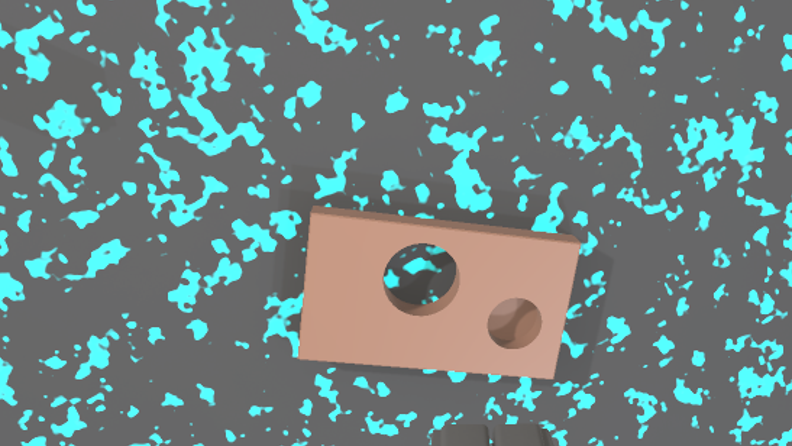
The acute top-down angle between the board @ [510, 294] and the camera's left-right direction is 7°.
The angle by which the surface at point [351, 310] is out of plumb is 90°.
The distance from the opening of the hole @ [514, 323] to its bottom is 0.8 centimetres.
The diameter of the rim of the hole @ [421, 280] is 2.5 centimetres.
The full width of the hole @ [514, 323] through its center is 1.9 centimetres.
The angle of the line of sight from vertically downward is 15°.
